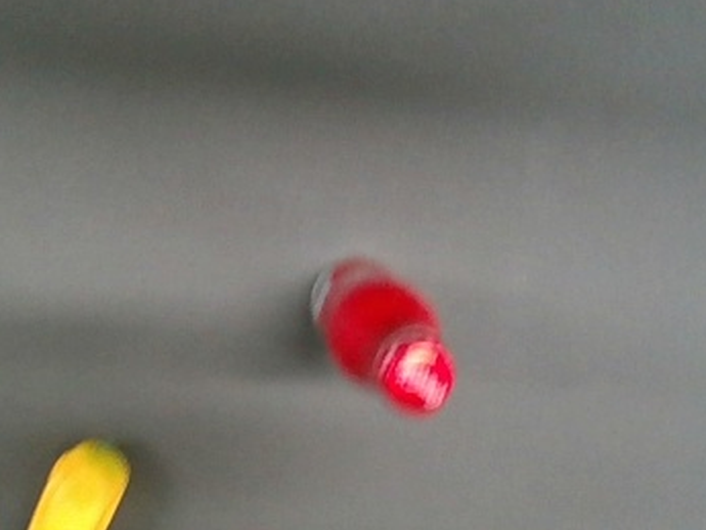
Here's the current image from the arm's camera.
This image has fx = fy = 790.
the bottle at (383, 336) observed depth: 12.5 in
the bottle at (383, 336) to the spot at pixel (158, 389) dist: 7.7 in
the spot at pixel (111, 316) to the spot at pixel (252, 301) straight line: 3.2 in
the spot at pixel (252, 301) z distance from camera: 18.2 in
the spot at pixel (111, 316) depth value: 17.7 in
